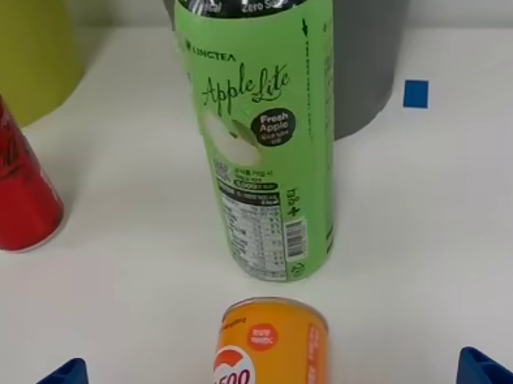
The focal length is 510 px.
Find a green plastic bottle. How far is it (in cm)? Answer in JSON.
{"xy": [257, 61], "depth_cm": 18.5}
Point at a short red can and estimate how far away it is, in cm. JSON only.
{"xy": [3, 181], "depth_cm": 28.9}
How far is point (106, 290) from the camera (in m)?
0.304
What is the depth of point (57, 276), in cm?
31.5
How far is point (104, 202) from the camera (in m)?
0.353
